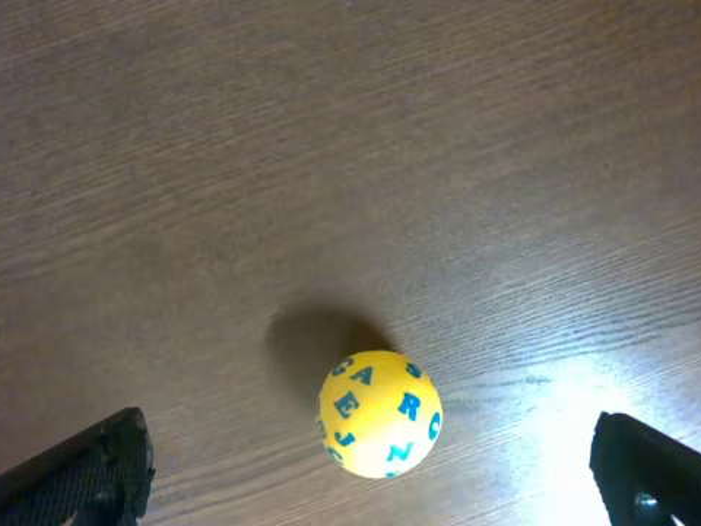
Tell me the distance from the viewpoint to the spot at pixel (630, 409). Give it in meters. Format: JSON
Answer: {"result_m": 0.299}
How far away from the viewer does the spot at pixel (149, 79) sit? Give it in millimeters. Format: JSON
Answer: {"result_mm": 256}
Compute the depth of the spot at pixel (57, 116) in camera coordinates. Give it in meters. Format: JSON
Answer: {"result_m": 0.257}
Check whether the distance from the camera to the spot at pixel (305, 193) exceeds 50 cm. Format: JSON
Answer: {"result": false}
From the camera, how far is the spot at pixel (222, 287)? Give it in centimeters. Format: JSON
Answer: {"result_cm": 27.5}
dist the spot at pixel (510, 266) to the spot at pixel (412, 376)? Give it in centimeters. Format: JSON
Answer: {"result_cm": 9.5}
